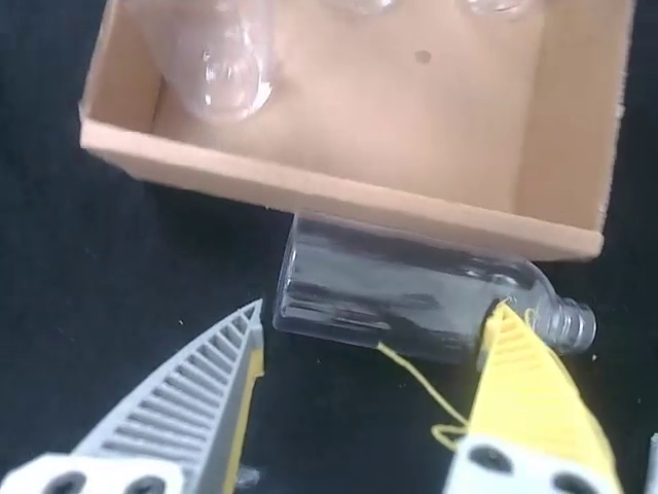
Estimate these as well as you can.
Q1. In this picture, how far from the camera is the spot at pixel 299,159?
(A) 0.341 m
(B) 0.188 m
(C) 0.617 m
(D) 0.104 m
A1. (B) 0.188 m

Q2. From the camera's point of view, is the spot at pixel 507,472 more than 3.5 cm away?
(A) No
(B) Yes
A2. (B) Yes

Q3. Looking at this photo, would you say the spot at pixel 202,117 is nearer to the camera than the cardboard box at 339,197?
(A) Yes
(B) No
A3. (B) No

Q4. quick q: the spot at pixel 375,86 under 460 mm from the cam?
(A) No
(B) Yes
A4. (B) Yes

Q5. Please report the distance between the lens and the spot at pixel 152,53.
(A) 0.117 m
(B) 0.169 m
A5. (B) 0.169 m

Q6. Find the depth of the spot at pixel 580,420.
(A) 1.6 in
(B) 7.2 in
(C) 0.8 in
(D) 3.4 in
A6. (D) 3.4 in

